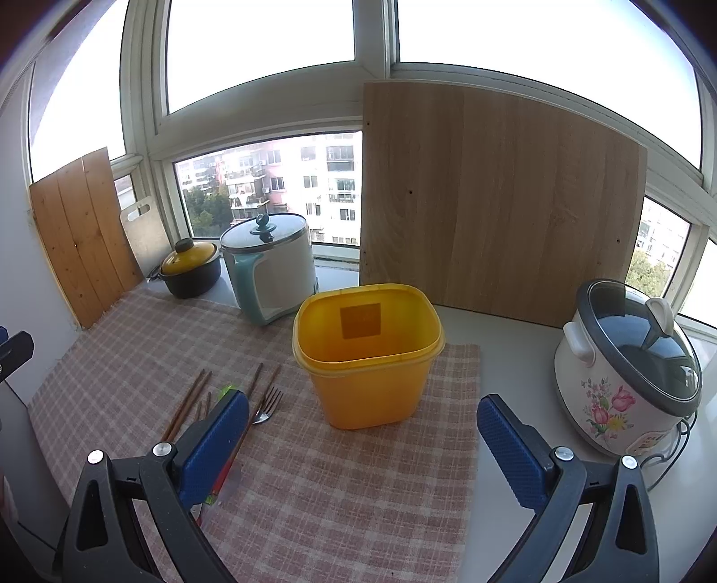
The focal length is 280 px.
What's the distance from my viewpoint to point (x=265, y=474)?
About 27.4cm.

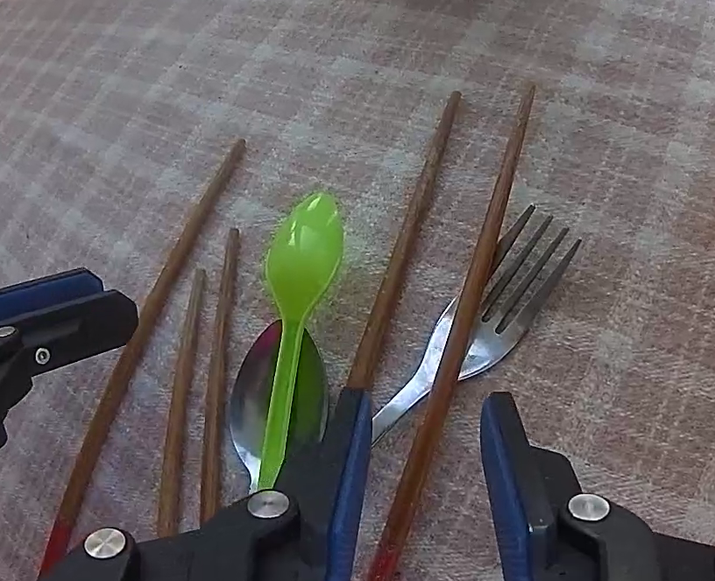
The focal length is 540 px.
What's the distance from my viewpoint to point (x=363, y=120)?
About 20.9cm.

